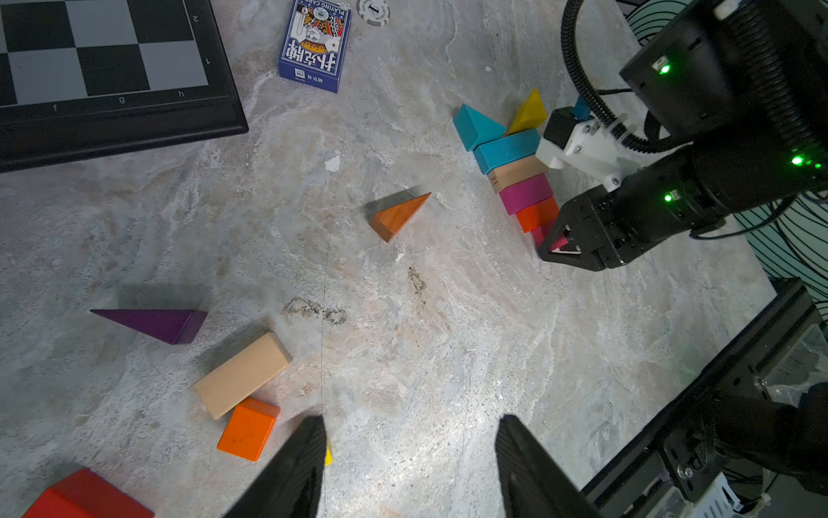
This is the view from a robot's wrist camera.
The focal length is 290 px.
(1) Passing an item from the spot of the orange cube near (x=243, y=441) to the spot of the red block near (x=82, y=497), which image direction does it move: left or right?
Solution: Left.
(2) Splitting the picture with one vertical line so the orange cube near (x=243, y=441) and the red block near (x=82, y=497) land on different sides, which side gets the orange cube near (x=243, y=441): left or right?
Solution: Right.
